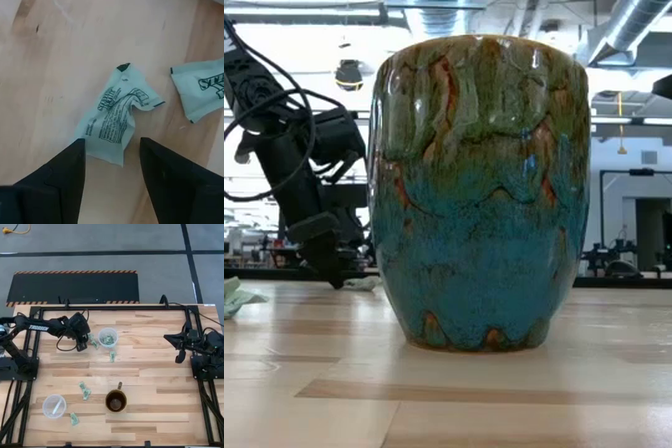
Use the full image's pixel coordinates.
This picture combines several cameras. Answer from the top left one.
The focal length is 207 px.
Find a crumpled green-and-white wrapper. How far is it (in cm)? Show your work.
Pixel: (114, 114)
Opposite edges: (93, 156), (144, 78)
Apparent span = √((144 - 93)² + (156 - 78)²) = 93 px
Physical span ≈ 4.8 cm
Depth = focal length × physical span / apparent span = 207 × 4.8 / 93 = 10.7 cm
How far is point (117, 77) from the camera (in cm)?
10.8
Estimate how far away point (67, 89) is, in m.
0.114
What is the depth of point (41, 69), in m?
0.117
